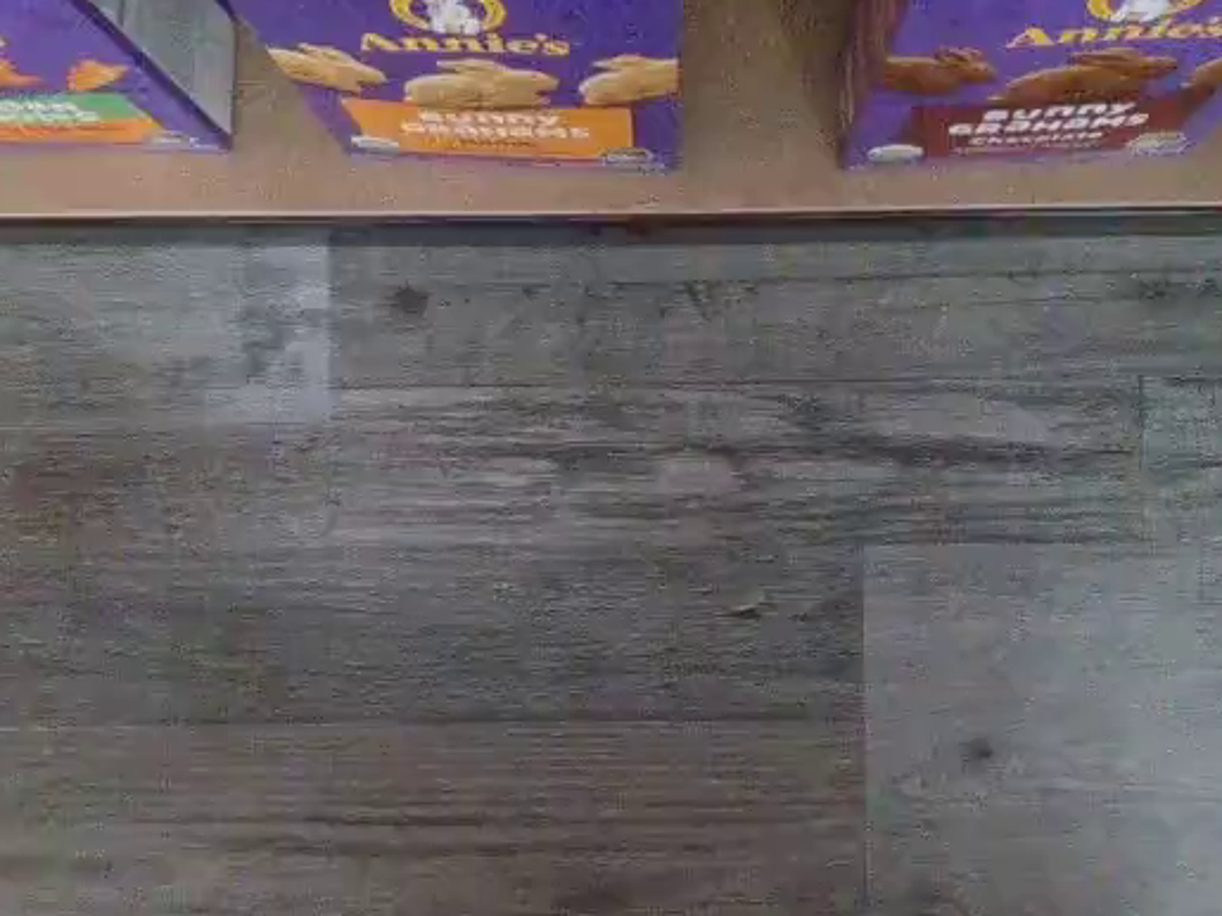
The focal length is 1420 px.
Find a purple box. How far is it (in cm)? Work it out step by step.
Pixel: (530, 70)
Edges: (285, 73), (677, 73)
Size in the image = 677 − 285 = 392 px
True size ≈ 13.4 cm
Depth = focal length × true size / size in the image = 1420 × 13.4 / 392 = 48.5 cm
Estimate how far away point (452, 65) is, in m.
0.471
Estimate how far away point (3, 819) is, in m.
0.680
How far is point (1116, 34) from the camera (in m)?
0.443
